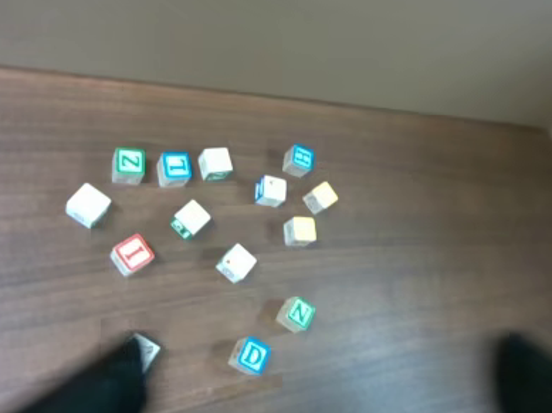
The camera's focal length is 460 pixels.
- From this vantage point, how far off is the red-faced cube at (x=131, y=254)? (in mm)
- about 470 mm
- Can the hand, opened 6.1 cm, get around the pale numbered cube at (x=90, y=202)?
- yes
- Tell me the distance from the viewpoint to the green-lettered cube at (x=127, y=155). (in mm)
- about 505 mm
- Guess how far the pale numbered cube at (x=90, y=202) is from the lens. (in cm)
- about 46.9 cm
